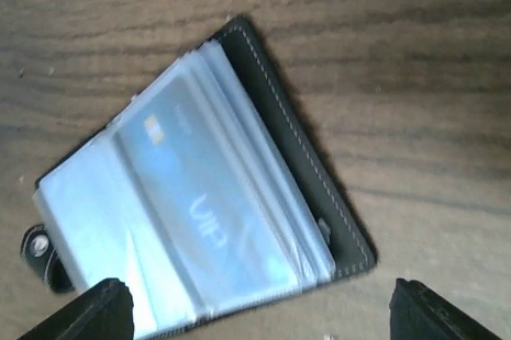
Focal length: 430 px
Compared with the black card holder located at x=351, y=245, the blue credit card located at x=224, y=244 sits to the left in the photo.
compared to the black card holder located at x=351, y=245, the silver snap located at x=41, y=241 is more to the left in this shot.
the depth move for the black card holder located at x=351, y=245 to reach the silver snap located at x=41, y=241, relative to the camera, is farther
